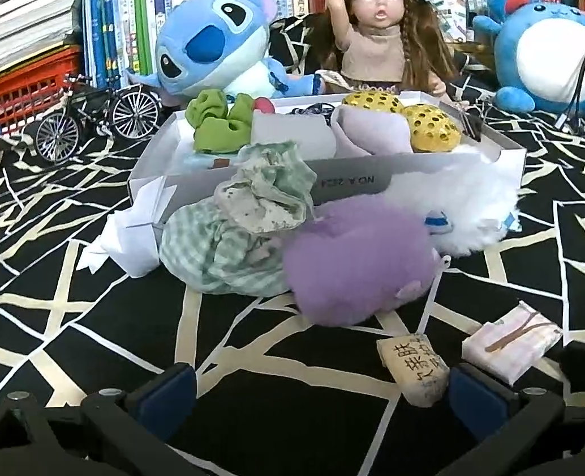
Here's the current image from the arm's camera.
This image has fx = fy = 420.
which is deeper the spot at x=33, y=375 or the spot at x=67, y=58 spot at x=67, y=58
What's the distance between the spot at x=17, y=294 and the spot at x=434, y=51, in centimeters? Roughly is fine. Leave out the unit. 53
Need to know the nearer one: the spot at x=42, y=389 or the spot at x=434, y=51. spot at x=42, y=389
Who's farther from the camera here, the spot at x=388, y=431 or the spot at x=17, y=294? spot at x=17, y=294
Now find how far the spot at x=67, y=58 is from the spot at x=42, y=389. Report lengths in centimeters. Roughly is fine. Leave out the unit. 47
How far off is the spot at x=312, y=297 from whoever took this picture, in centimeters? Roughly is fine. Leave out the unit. 18
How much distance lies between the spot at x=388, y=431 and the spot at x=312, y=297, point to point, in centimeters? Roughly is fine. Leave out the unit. 7
